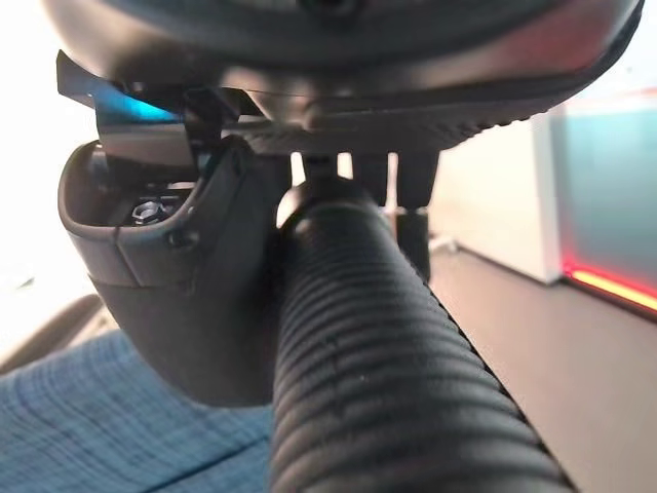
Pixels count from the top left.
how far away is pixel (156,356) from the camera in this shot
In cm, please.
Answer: 7.1 cm
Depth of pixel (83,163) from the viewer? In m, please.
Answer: 0.064 m
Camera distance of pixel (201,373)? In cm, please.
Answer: 7.4 cm
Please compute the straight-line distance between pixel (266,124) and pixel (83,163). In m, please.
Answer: 0.039 m
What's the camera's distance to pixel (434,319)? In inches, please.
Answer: 2.4 in
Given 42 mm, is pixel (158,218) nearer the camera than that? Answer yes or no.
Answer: no
